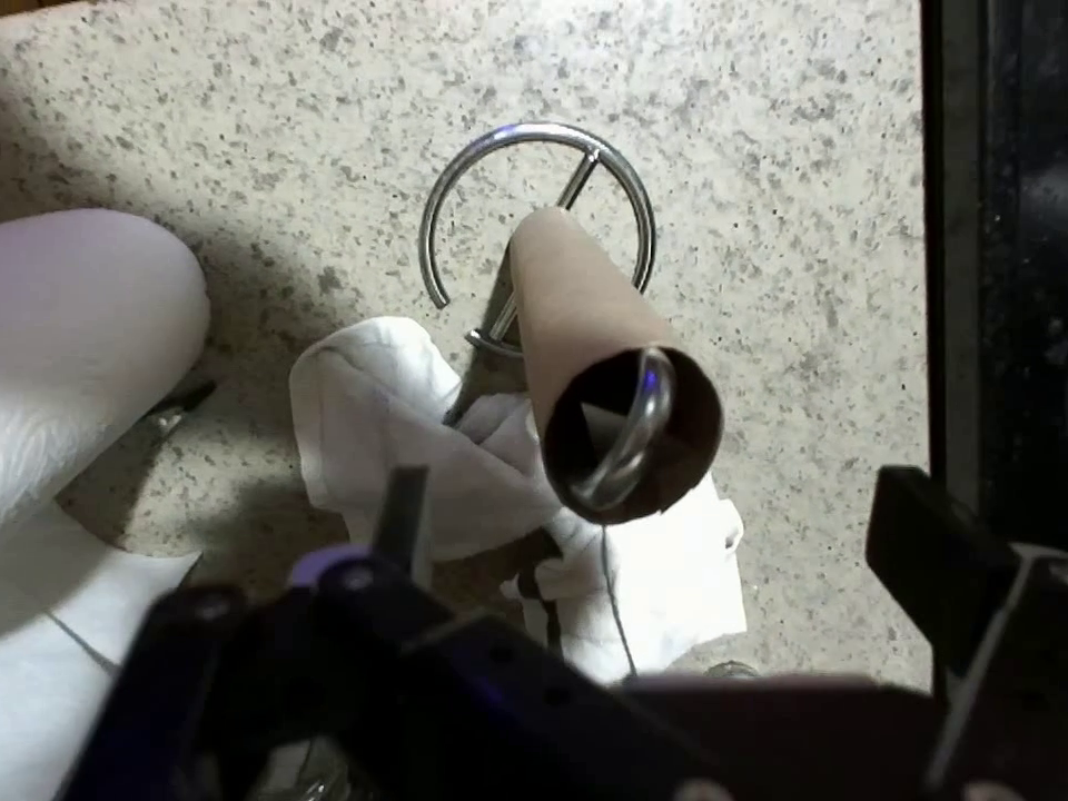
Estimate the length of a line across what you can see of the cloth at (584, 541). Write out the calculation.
Real size ≈ 33.2 cm
Endpoints: (289, 388), (745, 625)
Apparent size = √((745 − 289)² + (625 − 388)²) = 514 px
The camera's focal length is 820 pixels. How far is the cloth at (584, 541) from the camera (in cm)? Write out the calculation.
Depth = focal length × real size / apparent size = 820 × 33.2 / 514 = 53.0 cm
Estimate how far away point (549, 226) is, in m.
0.401
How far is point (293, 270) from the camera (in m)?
0.468
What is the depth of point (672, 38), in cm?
43.0
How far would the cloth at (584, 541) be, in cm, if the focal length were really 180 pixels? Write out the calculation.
Depth = focal length × real size / apparent size = 180 × 33.2 / 514 = 11.6 cm
